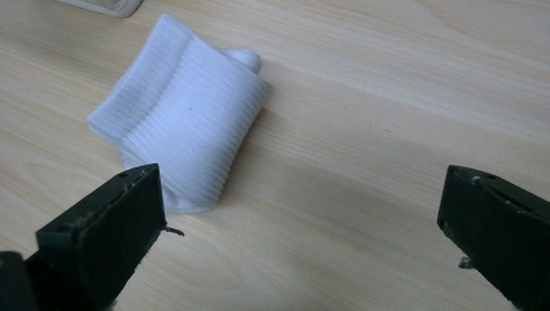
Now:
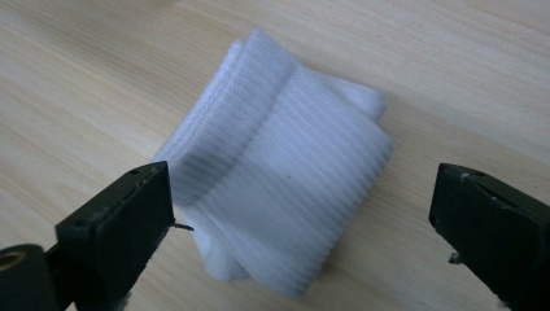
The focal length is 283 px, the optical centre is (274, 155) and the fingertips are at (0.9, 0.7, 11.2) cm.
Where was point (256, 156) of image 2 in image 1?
[170, 99]
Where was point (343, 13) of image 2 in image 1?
[240, 15]
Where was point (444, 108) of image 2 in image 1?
[313, 68]
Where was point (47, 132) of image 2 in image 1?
[22, 123]
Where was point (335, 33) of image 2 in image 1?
[236, 28]
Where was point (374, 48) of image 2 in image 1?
[261, 34]
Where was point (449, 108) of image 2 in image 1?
[317, 68]
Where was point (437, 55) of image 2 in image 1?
[304, 34]
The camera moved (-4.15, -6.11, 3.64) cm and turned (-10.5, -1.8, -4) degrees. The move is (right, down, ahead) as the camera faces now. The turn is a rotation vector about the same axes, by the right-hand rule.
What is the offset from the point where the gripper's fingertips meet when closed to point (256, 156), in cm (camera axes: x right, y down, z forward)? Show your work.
Match in image 1: (170, 99)
Lens distortion: small
Corrected for the turn = (170, 99) rotated by (10.5, 1.8, 4) degrees = (181, 36)
Parallax in y = 36 - 156 = -120 px
Pixels from centre = 36 - 155 = -119 px
Depth = (focal length × move down - pixels from centre × move ahead) / parallax = (283 × (-6.11) - (-119) × 3.64) / (-120) = (-1729.13 - (-433.16)) / (-120) = -1295.97 / (-120) = 10.8 cm
Right of the camera = (x - centre x) × depth / focal length = (256 - 274) × 10.8 / 283 = -0.7 cm
Down from the camera = (y - centre y) × depth / focal length = (156 - 155) × 10.8 / 283 = 0.0 cm
From the fingertips = (right, down, depth) - fingertips = (-0.7, 0.0, 10.8) - (0.9, 0.7, 11.2) = (-1.6, -0.7, -0.4) cm
Between the fingers? yes
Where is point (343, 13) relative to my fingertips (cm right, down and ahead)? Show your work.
Match in image 1: (240, 15)
Lens distortion: small
Corrected for the turn = (240, 15) rotated by (10.5, 1.8, 4) degrees = (258, -58)
Parallax in x = 258 - 343 = -85 px
Pixels from centre = 258 - 274 = -16 px
Depth = (focal length × move right - pixels from centre × move ahead) / parallax = (283 × (-4.15) - (-16) × 3.64) / (-85) = (-1174.45 - (-58.24)) / (-85) = -1116.21 / (-85) = 13.1 cm
Right of the camera = (x - centre x) × depth / focal length = (343 - 274) × 13.1 / 283 = 3.2 cm
Down from the camera = (y - centre y) × depth / focal length = (13 - 155) × 13.1 / 283 = -6.6 cm
From the fingertips = (right, down, depth) - fingertips = (3.2, -6.6, 13.1) - (0.9, 0.7, 11.2) = (2.3, -7.3, 1.9) cm
Between the fingers? no
